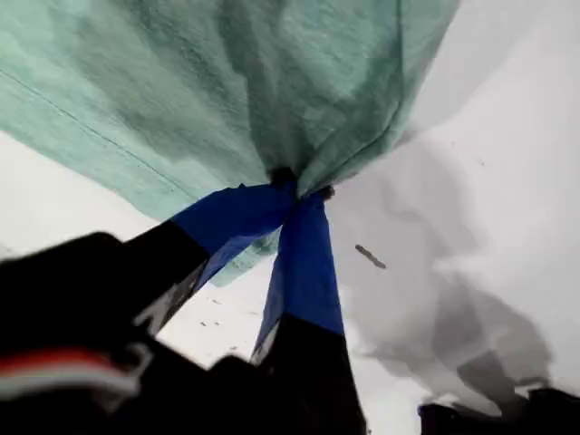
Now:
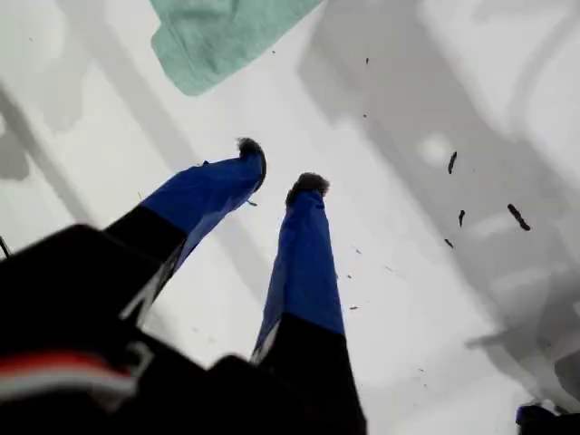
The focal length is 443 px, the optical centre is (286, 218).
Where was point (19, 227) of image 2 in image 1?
out of view
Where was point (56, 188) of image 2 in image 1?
out of view
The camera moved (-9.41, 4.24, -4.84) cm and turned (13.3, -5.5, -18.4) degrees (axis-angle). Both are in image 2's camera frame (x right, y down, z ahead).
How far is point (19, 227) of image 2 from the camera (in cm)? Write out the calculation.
Match in image 1: out of view, so can't triangulate
Depth by eye ≈ 40.5 cm
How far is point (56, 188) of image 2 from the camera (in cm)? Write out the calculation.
Match in image 1: out of view, so can't triangulate
Depth by eye ≈ 35.1 cm
